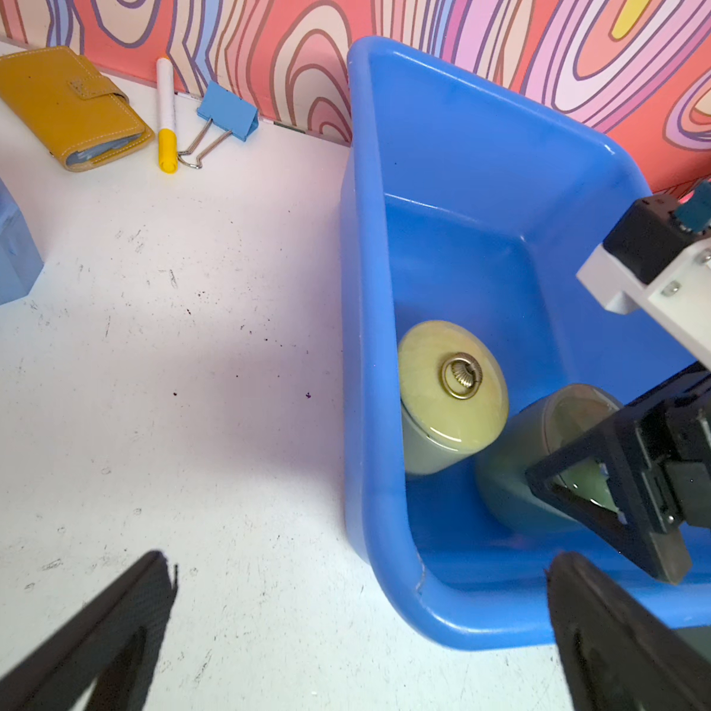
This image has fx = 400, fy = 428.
Operator: Distance from the end of the fingers to the blue basket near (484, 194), please. Answer in centimeters.
Robot: 42.4 cm
